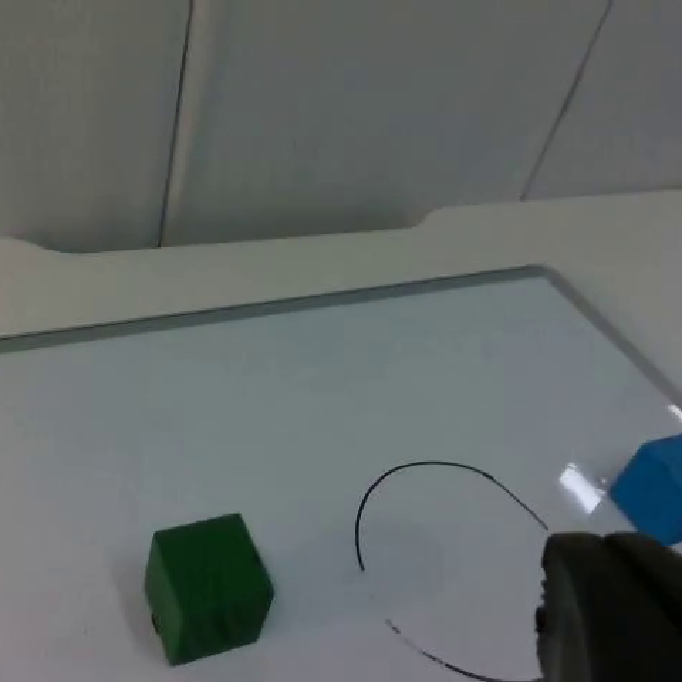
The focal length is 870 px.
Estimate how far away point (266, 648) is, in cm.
45.8
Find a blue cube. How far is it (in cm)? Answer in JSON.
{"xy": [658, 490], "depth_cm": 56.2}
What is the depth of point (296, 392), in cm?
60.9
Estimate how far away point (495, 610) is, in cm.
50.6
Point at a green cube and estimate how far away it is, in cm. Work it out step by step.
Location: (210, 593)
Endpoints: (190, 525), (225, 649)
Span in the image = √((225 − 190)² + (649 − 525)²) = 129 px
Actual span ≈ 6.6 cm
Distance = focal length × actual span / span in the image = 870 × 6.6 / 129 = 44.5 cm
